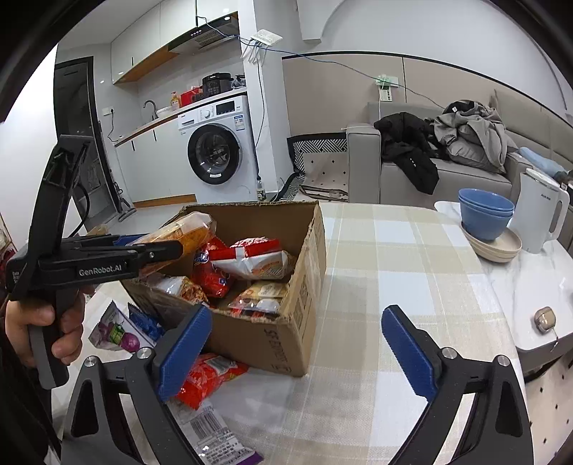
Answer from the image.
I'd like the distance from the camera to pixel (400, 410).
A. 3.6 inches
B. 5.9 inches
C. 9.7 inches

B.

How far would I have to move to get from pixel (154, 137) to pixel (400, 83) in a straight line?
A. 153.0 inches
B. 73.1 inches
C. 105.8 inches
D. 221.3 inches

C.

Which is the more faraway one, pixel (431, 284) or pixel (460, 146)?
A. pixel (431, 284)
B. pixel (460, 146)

B.

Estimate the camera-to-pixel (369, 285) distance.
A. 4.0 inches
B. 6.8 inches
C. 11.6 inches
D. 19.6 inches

C.

